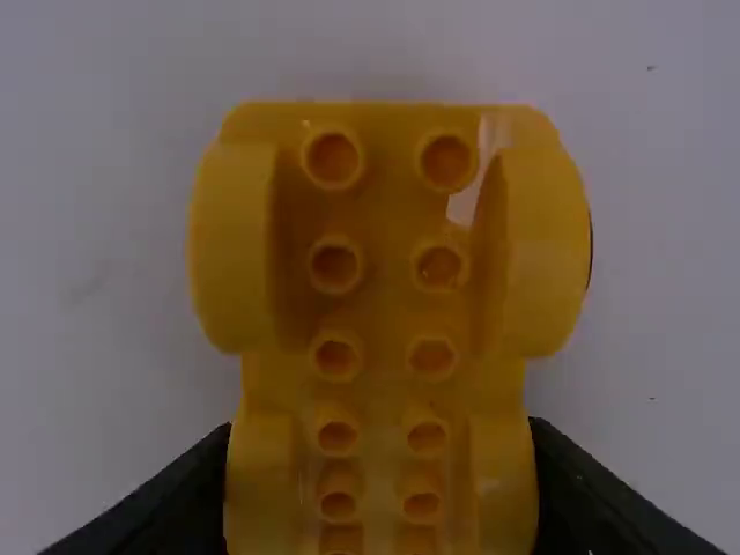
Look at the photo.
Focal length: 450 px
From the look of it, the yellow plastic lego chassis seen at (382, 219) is 7 cm from the camera.
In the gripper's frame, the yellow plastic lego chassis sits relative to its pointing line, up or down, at 5 cm up.
